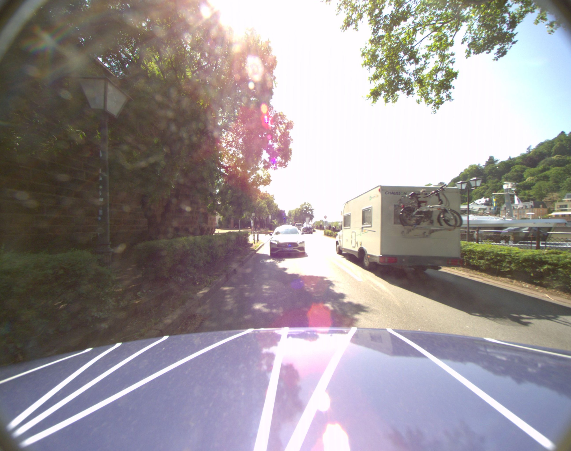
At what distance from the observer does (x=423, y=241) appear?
4.66m

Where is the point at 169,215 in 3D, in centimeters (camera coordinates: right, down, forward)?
(-722, -73, 1241)

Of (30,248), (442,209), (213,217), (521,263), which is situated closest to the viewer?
(442,209)

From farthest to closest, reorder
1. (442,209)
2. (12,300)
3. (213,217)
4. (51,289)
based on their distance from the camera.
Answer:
(213,217) → (442,209) → (51,289) → (12,300)

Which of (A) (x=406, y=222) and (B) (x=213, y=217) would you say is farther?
(B) (x=213, y=217)

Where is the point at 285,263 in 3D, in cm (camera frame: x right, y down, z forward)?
(-5, 154, 863)

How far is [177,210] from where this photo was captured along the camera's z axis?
15.7 m

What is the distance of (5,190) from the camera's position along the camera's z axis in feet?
21.4

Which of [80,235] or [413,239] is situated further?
[80,235]

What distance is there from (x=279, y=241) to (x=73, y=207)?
9025 millimetres

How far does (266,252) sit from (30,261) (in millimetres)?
8981

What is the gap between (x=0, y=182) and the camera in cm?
642

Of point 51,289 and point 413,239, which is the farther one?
point 413,239

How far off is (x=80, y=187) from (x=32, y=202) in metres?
1.92

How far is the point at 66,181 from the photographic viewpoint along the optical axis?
837 cm

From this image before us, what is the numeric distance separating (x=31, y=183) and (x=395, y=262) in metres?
12.2

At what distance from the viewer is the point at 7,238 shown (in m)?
6.59

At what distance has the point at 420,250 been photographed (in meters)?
4.62

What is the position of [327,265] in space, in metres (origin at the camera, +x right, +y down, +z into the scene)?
(1.62, 1.51, 7.95)

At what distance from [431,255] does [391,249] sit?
2.80 ft

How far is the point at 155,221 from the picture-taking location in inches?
426

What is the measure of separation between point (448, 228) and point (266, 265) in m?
6.16

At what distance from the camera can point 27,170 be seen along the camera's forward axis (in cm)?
708
